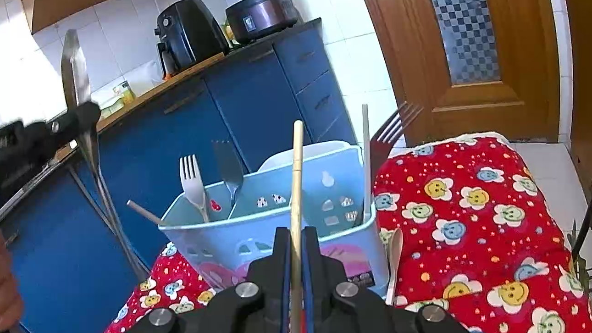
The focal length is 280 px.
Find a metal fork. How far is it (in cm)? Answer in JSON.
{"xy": [191, 179], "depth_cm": 27.4}
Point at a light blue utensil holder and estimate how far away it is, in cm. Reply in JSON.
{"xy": [222, 247], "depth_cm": 22.5}
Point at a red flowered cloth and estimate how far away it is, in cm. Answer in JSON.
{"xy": [484, 252], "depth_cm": 22.6}
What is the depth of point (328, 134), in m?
1.38
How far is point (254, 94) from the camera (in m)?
0.98
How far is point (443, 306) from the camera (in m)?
0.19
